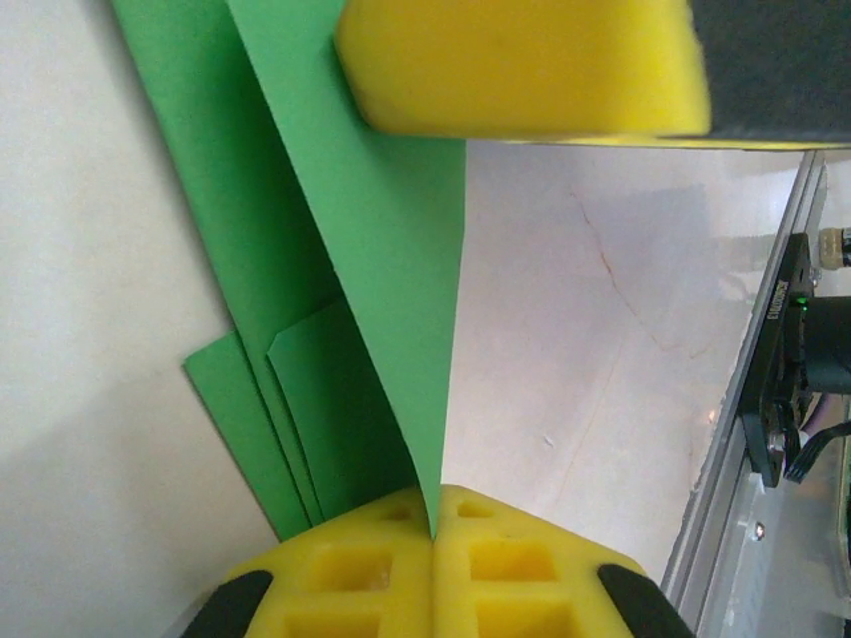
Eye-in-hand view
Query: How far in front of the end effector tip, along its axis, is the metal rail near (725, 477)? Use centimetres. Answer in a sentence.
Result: Counting only the direction the gripper points, the metal rail near (725, 477) is ahead of the jaw tips by 13.0 centimetres.
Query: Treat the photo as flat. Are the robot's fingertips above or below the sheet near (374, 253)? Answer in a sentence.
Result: In the photo, the robot's fingertips are below the sheet near (374, 253).
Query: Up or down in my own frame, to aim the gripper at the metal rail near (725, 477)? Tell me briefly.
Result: Go down.
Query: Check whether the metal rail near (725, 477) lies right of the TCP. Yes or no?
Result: yes
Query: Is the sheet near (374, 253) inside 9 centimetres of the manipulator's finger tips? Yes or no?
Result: yes
